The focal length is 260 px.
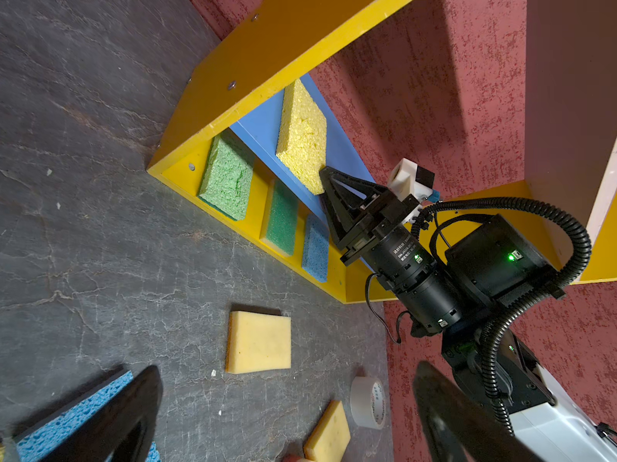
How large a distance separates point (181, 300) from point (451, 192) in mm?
800

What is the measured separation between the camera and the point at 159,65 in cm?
33.5

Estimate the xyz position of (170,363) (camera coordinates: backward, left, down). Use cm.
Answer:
(-27.0, 15.0, 13.4)

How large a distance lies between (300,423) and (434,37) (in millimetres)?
652

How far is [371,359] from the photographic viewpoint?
720mm

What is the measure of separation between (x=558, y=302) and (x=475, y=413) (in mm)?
890

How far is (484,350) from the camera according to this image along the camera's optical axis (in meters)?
0.244

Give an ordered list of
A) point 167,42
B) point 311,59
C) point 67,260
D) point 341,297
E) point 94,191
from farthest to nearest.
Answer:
point 341,297 → point 167,42 → point 94,191 → point 67,260 → point 311,59

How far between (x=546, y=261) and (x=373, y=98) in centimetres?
45.2

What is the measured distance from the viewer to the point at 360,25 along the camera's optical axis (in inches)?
6.48

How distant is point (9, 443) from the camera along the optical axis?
0.546ft

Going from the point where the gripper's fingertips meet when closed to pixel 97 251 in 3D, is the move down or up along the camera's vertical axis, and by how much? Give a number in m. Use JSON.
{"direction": "up", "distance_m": 0.032}

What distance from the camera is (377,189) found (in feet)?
1.002

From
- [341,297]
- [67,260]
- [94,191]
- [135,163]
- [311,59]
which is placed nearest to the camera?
[311,59]

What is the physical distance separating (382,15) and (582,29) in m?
0.194

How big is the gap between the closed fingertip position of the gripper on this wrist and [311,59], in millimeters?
185

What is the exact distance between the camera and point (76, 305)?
0.212 meters

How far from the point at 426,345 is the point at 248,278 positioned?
26.87 inches

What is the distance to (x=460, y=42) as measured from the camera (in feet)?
1.569

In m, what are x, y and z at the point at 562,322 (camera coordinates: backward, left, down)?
(-0.705, -0.629, 0.214)

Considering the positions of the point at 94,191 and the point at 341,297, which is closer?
the point at 94,191

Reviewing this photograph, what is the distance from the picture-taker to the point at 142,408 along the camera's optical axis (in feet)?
0.258

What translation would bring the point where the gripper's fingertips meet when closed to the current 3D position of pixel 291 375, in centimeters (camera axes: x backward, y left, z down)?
(-33.6, 2.1, 17.2)

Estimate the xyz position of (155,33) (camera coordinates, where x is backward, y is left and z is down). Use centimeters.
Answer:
(-34.2, 21.2, -25.5)

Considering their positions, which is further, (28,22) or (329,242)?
(329,242)

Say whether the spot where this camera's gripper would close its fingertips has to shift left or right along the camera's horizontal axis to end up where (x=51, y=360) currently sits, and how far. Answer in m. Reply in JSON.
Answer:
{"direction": "left", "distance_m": 0.197}

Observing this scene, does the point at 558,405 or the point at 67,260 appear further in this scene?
the point at 558,405
